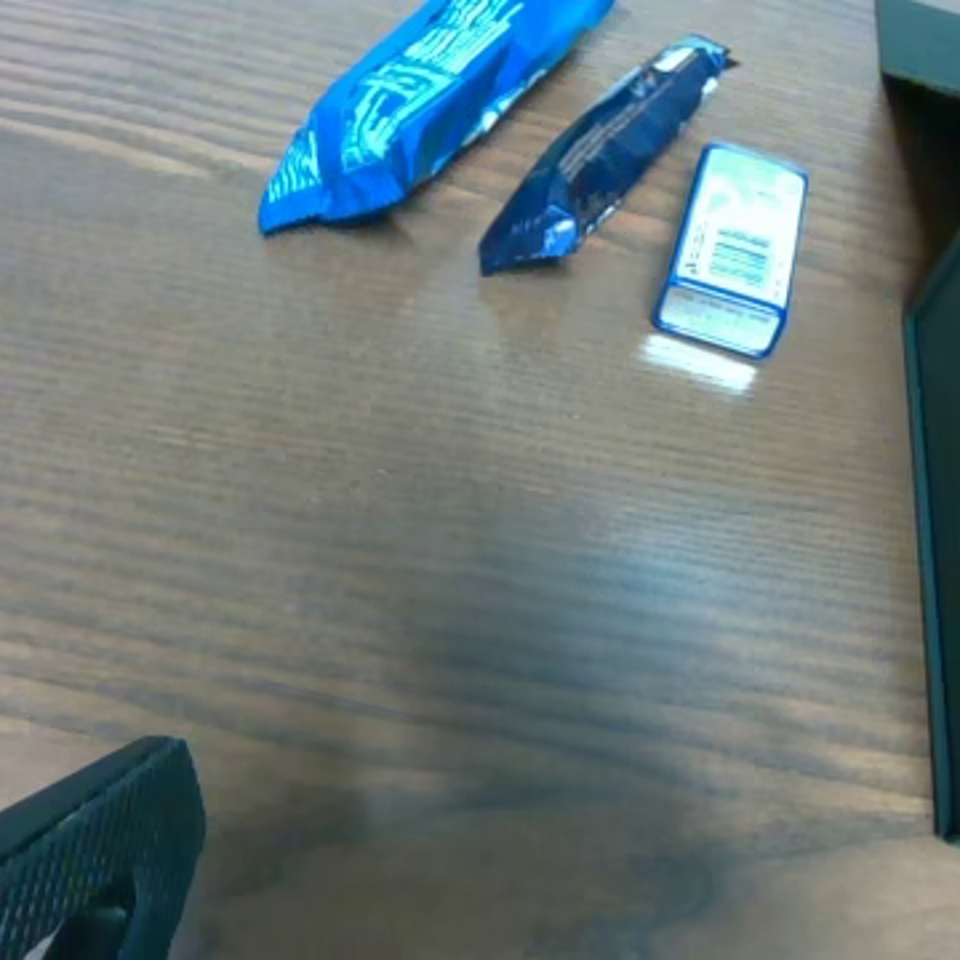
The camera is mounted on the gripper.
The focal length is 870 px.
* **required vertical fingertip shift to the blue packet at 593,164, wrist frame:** 41 mm up
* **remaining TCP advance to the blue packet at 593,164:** 224 mm
